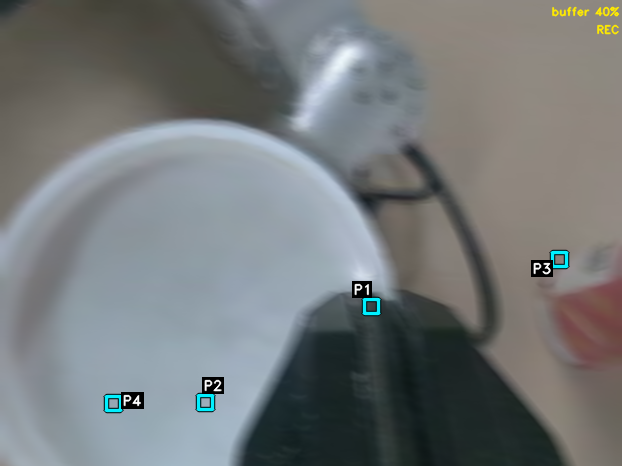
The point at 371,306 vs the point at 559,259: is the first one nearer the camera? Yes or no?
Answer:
yes
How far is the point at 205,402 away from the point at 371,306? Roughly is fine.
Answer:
Roughly 36 mm.
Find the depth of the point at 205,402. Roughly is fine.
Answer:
Around 101 mm.
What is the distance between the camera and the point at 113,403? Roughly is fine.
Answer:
Roughly 98 mm from the viewpoint.
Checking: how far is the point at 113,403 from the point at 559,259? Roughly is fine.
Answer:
About 302 mm.
